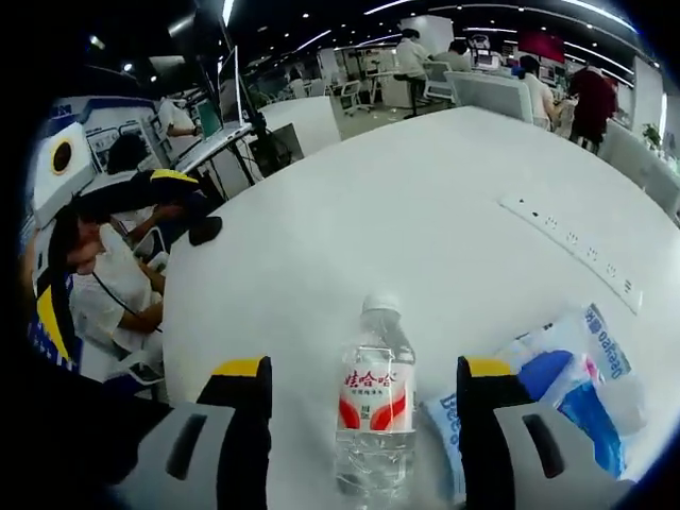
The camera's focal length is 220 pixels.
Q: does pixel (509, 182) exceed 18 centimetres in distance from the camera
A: yes
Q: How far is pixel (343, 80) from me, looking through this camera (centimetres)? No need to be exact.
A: 377 centimetres
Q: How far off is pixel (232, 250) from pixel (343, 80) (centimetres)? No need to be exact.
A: 518 centimetres
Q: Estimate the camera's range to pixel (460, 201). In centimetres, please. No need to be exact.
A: 32 centimetres
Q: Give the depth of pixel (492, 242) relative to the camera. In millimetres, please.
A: 252 millimetres
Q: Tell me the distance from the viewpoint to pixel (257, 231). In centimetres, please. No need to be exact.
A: 37 centimetres
